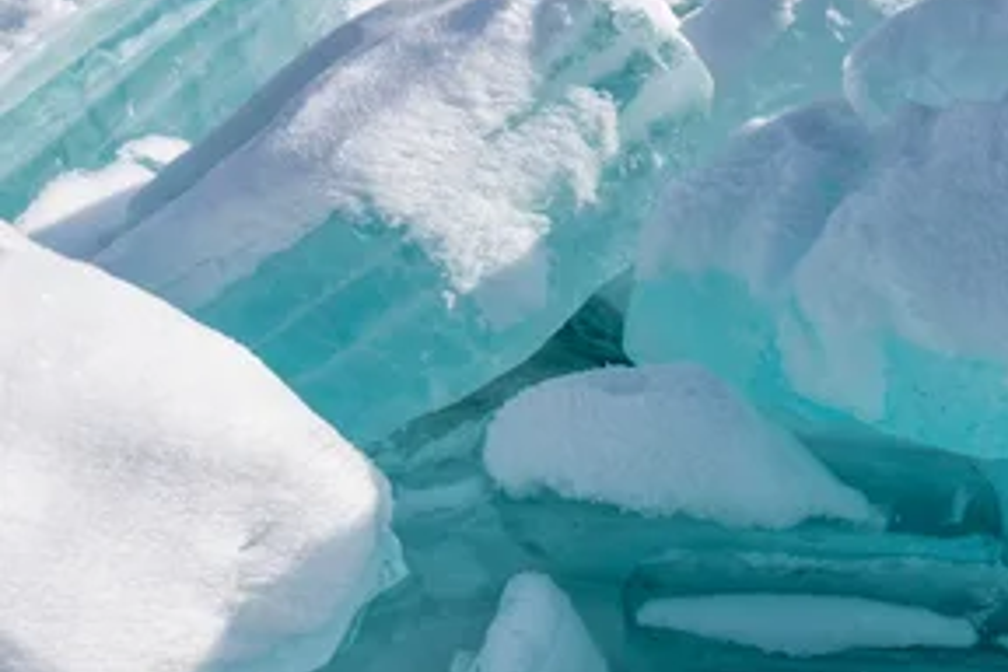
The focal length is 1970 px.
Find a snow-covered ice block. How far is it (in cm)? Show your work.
Location: (428, 190)
Edge pixels: (204, 316), (680, 43)
Span in the image = sqrt((680 - 204)^2 + (316 - 43)^2) = 549 px
True span ≈ 85.0 cm
Distance from the camera = focal length * true span / span in the image = 1970 * 85.0 / 549 = 305.0 cm
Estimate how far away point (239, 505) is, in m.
2.512
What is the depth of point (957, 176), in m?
2.688
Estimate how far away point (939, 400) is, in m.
2.655
